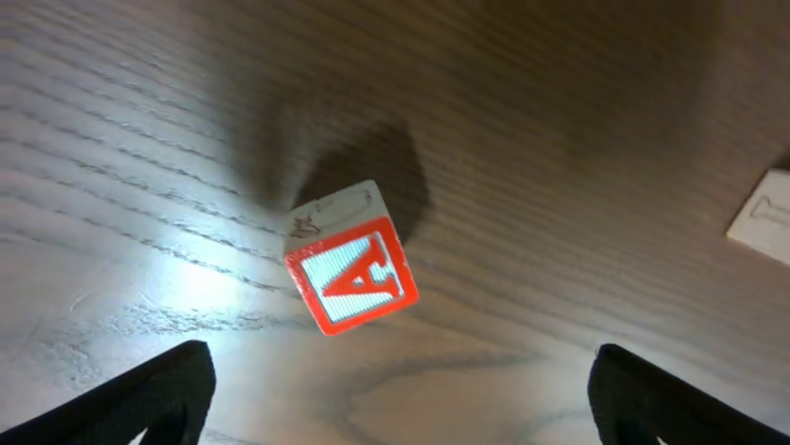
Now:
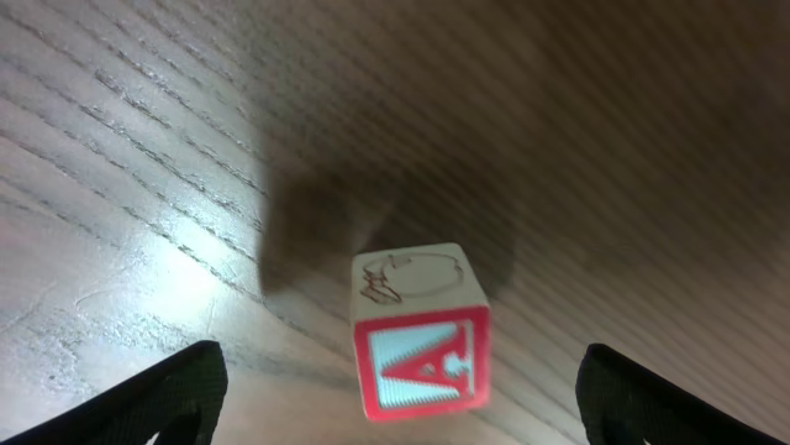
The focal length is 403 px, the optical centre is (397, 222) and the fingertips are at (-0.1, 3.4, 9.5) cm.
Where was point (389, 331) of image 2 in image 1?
[315, 257]
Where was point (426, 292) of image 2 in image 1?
[340, 220]
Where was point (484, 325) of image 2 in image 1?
[391, 233]
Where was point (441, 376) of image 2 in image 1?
[371, 284]
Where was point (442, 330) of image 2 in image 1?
[360, 246]
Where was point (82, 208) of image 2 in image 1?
[51, 228]
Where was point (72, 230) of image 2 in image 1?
[49, 248]
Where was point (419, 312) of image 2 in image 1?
[333, 235]
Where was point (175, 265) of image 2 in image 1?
[143, 257]
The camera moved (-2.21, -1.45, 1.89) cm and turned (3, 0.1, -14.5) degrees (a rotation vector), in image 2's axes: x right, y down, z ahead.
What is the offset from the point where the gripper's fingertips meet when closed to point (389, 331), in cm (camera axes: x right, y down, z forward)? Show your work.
In image 1: (315, 257)
Lens distortion: small
Corrected for the turn = (315, 257) rotated by (-3, -0.1, 14.5) degrees = (305, 256)
Parallax in x = 305 - 389 = -84 px
Pixels from centre = 305 - 397 = -92 px
Depth = (focal length * move right - pixels from centre * move ahead) / parallax = (403 * (-2.21) - (-92) * 1.89) / (-84) = (-890.63 - (-173.88)) / (-84) = -716.75 / (-84) = 8.5 cm
Right of the camera = (x - centre x) * depth / focal length = (389 - 397) * 8.5 / 403 = -0.2 cm
Down from the camera = (y - centre y) * depth / focal length = (331 - 222) * 8.5 / 403 = 2.3 cm
Offset = (right, down, depth) - fingertips = (-0.2, 2.3, 8.5) - (-0.1, 3.4, 9.5) = (-0.1, -1.1, -1.0) cm
Would closing now pinch that exact spot? maybe
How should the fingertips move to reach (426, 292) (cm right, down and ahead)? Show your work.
In image 1: (340, 220)
Lens distortion: small
Corrected for the turn = (340, 220) rotated by (-3, -0.1, 14.5) degrees = (339, 227)
Parallax in x = 339 - 426 = -87 px
Pixels from centre = 339 - 397 = -58 px
Depth = (focal length * move right - pixels from centre * move ahead) / parallax = (403 * (-2.21) - (-58) * 1.89) / (-87) = (-890.63 - (-109.62)) / (-87) = -781.01 / (-87) = 9.0 cm
Right of the camera = (x - centre x) * depth / focal length = (426 - 397) * 9.0 / 403 = 0.6 cm
Down from the camera = (y - centre y) * depth / focal length = (292 - 222) * 9.0 / 403 = 1.6 cm
Offset = (right, down, depth) - fingertips = (0.6, 1.6, 9.0) - (-0.1, 3.4, 9.5) = (0.7, -1.8, -0.5) cm
Would closing now pinch that exact spot? no
